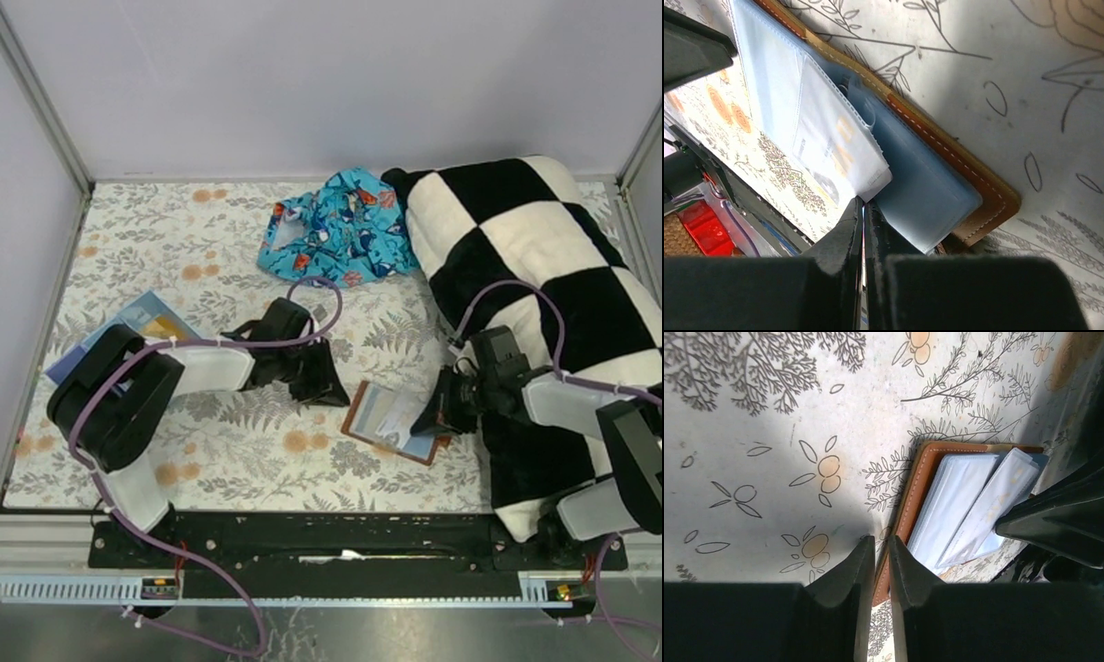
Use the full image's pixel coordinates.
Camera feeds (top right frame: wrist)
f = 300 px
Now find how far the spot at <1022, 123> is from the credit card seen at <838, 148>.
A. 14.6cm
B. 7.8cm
B

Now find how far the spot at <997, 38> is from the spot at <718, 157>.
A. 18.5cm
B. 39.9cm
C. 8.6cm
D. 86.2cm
B

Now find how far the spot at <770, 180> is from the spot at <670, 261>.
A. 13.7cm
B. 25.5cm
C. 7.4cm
B

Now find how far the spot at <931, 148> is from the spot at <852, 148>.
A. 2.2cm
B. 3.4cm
B

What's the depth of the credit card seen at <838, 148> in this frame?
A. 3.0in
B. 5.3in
B

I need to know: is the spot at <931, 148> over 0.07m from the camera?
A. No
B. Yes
B

